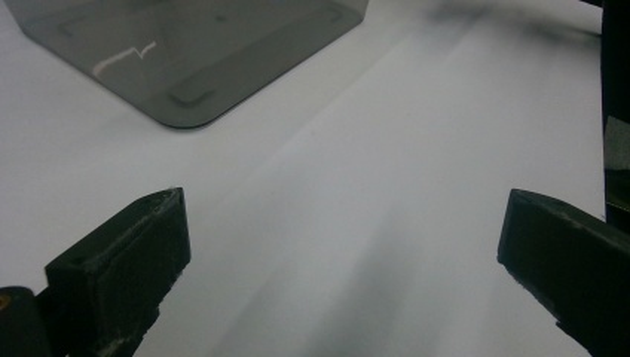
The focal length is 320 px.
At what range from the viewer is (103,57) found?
0.208m

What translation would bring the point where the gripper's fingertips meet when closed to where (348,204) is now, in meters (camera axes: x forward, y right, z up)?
(0.053, 0.007, -0.007)

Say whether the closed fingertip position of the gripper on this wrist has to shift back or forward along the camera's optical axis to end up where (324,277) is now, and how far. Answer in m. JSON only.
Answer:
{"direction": "forward", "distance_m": 0.027}

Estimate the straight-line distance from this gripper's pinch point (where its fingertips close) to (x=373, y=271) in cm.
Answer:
5.1

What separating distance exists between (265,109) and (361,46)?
0.119m

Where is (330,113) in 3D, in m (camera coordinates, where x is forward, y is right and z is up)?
(0.209, 0.011, 0.042)

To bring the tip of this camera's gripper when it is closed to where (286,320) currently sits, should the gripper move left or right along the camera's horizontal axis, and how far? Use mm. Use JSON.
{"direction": "left", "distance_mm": 22}

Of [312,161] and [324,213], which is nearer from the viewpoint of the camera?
[324,213]

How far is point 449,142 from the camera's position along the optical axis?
0.688ft

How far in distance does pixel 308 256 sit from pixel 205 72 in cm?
14.5

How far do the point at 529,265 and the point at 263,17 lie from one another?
27.3 centimetres

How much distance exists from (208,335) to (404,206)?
0.363ft

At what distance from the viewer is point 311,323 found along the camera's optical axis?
0.127 metres

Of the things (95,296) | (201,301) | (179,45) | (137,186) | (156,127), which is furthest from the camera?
(179,45)

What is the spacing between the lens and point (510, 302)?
145 millimetres

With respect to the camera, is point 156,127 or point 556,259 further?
point 156,127

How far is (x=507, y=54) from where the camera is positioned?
305 mm

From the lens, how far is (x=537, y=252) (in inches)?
2.95

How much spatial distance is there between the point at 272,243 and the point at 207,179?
0.158 feet

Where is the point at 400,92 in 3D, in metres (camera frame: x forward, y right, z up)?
(0.236, 0.064, 0.062)

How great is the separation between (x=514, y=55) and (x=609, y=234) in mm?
306

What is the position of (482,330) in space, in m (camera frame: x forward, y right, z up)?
(0.135, 0.071, -0.065)

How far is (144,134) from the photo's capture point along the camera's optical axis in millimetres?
174

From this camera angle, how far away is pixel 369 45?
0.903ft

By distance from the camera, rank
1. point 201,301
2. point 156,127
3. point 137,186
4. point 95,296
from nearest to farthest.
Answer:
1. point 95,296
2. point 201,301
3. point 137,186
4. point 156,127

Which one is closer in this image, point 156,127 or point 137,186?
point 137,186

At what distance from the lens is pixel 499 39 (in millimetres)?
324
